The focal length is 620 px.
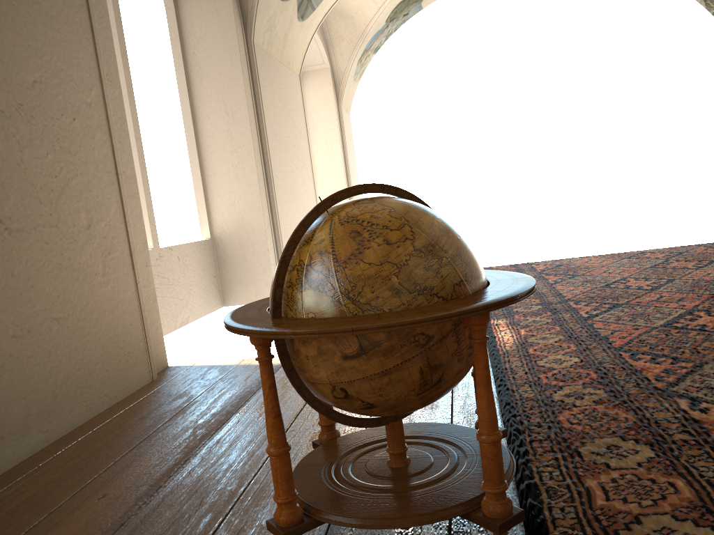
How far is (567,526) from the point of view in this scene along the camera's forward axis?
2.41 m

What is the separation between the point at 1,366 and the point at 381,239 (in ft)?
9.79

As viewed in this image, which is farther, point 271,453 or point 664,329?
point 664,329

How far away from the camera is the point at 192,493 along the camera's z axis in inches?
126

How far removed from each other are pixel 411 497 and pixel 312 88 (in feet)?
53.2

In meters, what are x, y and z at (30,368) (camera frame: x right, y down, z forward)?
(-2.21, 0.60, 4.18)

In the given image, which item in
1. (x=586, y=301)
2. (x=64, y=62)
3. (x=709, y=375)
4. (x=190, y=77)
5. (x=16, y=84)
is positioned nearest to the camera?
(x=709, y=375)

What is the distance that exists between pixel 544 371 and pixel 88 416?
344 centimetres

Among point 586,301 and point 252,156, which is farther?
point 252,156

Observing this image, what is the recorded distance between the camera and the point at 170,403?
4899mm

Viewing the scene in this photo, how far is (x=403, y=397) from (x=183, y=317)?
693 centimetres

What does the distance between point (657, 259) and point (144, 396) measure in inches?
290

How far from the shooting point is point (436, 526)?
257 cm

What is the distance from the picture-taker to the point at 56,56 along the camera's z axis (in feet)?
15.9

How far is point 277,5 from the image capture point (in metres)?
10.6

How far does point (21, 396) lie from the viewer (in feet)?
13.4

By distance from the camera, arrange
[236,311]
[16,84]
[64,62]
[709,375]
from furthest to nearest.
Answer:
1. [64,62]
2. [16,84]
3. [709,375]
4. [236,311]

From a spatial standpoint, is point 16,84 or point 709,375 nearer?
point 709,375

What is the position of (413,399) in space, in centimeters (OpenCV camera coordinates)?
(21, 45, 232)

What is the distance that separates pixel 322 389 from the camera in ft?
7.70

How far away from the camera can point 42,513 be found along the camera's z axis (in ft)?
10.5

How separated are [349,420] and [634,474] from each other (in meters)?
1.32

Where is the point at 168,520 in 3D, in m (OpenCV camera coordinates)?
(-0.90, 1.14, 2.94)
